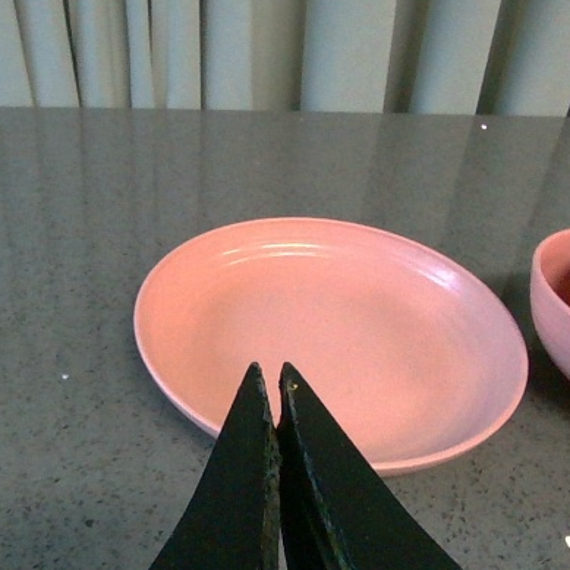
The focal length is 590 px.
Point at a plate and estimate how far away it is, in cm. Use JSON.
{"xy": [400, 339], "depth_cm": 31.9}
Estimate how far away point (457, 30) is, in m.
0.614
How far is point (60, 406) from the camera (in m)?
0.280
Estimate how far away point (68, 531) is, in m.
0.225
